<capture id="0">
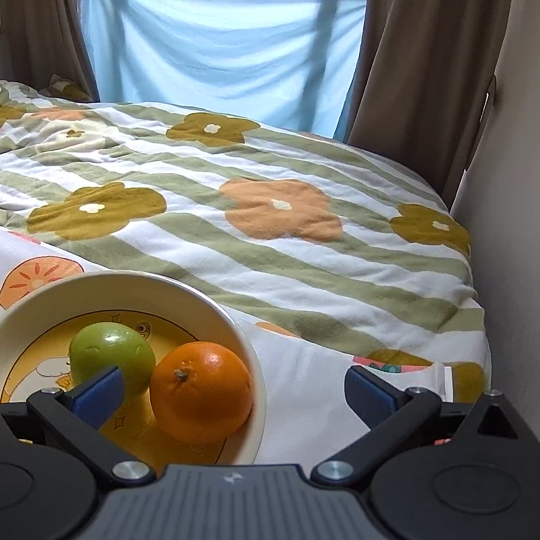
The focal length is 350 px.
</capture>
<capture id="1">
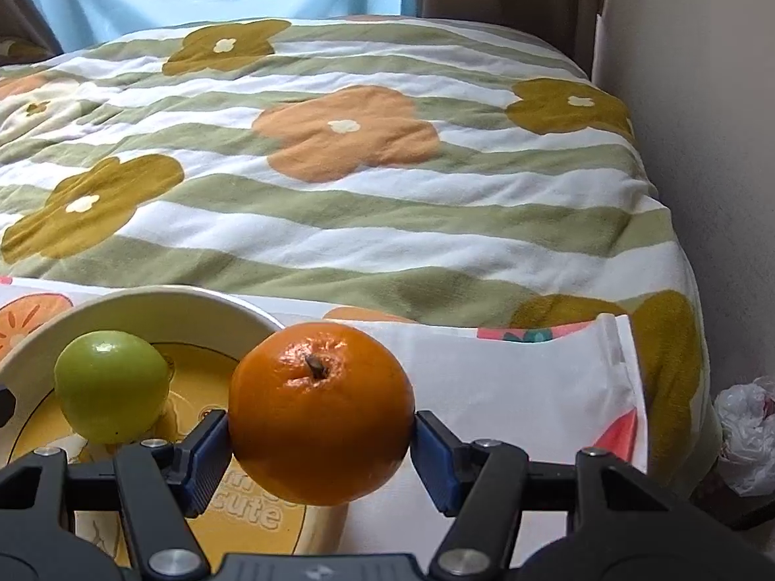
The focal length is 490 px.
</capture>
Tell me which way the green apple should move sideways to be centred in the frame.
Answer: right
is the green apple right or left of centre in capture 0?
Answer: left
